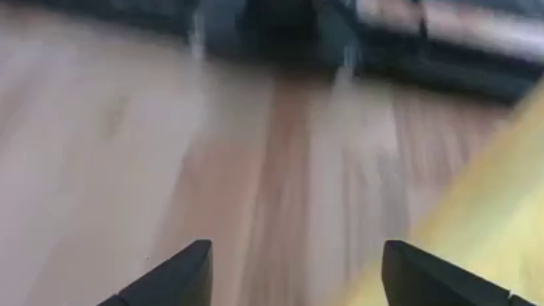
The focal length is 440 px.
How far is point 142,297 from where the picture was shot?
0.07 meters

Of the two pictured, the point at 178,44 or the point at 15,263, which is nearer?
the point at 15,263

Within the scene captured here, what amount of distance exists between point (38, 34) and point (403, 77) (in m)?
0.27

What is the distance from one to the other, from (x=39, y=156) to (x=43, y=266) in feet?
0.23

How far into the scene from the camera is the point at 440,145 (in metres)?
0.30

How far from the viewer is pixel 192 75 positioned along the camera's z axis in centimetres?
30.3

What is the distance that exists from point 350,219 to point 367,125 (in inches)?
3.44

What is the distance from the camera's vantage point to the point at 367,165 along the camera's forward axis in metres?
0.27

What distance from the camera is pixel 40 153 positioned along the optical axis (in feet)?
0.75

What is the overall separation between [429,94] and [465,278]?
0.28 metres

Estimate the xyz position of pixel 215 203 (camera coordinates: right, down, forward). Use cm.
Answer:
(-3.0, 2.6, 22.6)

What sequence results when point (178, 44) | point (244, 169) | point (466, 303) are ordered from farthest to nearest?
point (178, 44) > point (244, 169) > point (466, 303)

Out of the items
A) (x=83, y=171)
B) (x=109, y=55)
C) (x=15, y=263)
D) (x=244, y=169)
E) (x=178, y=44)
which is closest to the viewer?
(x=15, y=263)

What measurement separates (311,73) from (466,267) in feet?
0.58

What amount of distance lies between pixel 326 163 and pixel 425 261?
0.575 feet

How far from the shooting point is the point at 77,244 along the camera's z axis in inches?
7.60

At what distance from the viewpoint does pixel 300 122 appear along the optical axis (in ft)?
0.95

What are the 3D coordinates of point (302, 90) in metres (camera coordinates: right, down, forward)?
(0.021, -0.044, 0.316)

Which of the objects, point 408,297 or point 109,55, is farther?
point 109,55

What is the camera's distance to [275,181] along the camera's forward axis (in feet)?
0.81

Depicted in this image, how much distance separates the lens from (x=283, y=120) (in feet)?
0.94

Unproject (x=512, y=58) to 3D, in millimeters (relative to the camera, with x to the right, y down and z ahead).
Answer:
(206, -81, 384)

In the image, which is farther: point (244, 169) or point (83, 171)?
point (244, 169)
